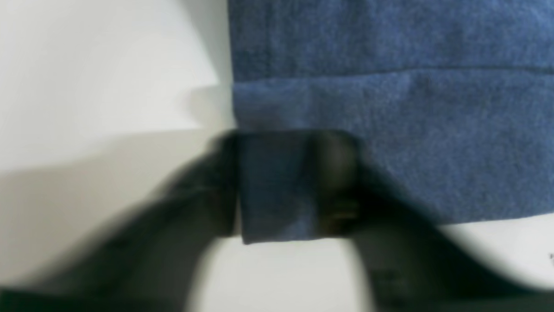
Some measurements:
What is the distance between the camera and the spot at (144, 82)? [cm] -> about 10.9 centimeters
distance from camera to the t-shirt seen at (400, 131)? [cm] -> about 11.3 centimeters
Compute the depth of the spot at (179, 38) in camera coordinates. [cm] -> about 10.6 centimeters
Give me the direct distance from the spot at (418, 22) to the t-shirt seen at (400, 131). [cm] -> about 4.7 centimeters
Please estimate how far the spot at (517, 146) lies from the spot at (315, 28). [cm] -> about 11.1 centimeters
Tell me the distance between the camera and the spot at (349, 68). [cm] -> about 10.8 centimeters
